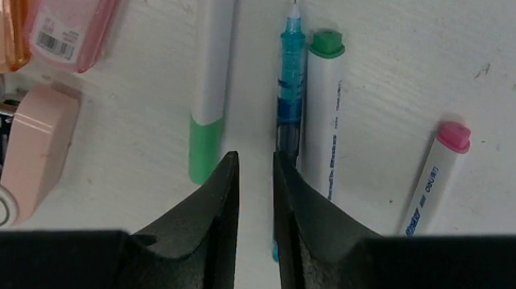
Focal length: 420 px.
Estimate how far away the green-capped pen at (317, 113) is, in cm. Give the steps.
True span ≈ 1.3 cm
Endpoints: (305, 112), (339, 115)
Span in pixels = √((339 - 305)² + (115 - 112)²) = 34 px
Depth = focal length · true span / span in pixels = 420 · 1.3 / 34 = 16.1 cm
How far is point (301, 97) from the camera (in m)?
0.16
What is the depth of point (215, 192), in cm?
10.6
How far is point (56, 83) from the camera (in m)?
0.17
